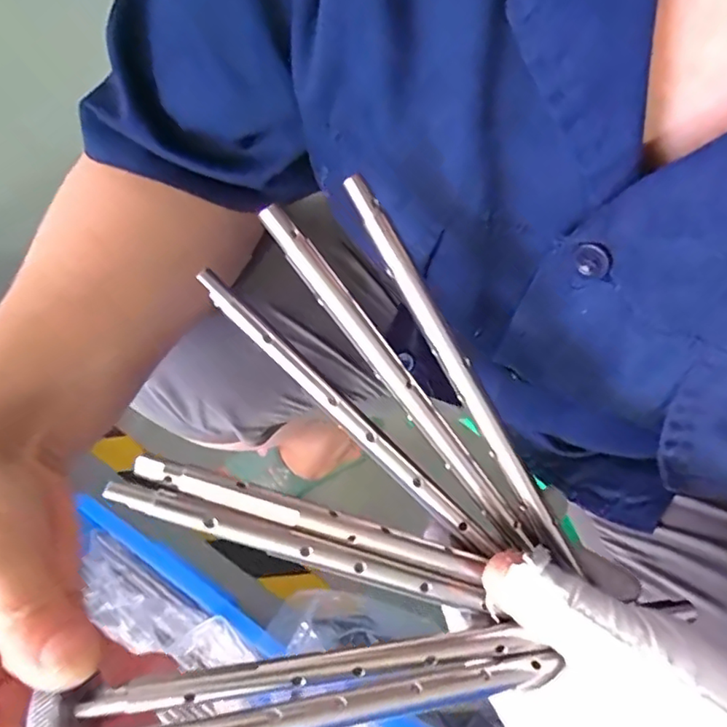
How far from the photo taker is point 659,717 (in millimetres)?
174

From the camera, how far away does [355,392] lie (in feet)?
1.40

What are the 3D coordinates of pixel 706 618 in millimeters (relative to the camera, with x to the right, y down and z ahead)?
(173, 129, 289)

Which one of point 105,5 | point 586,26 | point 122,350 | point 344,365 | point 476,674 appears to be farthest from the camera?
point 105,5

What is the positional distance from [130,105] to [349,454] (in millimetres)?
499

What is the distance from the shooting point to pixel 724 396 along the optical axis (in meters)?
0.21

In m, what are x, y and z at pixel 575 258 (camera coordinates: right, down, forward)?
(0.077, -0.038, 0.207)

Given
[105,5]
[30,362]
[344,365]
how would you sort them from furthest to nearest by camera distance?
[105,5] > [344,365] > [30,362]

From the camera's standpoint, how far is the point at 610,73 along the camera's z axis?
0.17m

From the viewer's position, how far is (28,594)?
0.561ft

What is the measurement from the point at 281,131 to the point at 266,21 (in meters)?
0.05

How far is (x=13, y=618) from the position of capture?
6.52 inches

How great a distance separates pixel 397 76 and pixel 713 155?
0.10 m

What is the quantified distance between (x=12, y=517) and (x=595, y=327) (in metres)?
0.22

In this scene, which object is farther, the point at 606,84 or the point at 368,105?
the point at 368,105

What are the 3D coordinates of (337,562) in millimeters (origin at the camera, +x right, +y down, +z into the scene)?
(-9, 66, 189)

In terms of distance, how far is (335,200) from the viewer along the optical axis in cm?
25.8

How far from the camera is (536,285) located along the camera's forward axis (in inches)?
8.98

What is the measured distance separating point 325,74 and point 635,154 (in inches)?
4.35

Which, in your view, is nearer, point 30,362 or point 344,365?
point 30,362

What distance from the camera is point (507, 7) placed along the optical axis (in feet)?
0.55

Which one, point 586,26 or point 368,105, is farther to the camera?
point 368,105

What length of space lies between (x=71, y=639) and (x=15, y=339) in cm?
12.8
